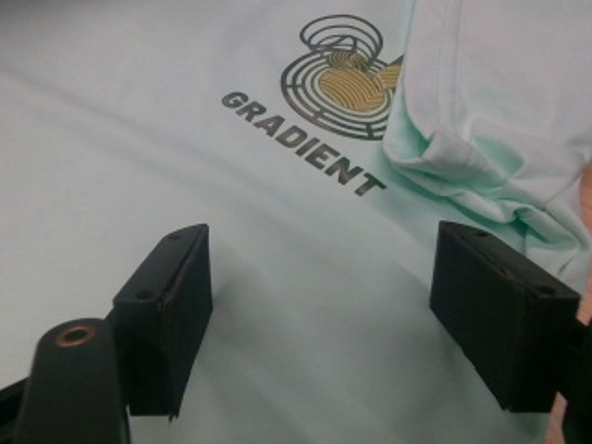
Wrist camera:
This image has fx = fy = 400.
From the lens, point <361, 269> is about 11 centimeters away.
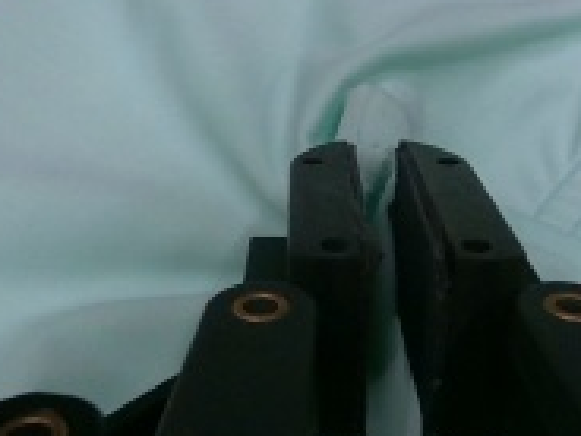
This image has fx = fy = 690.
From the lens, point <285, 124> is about 12 centimeters away.
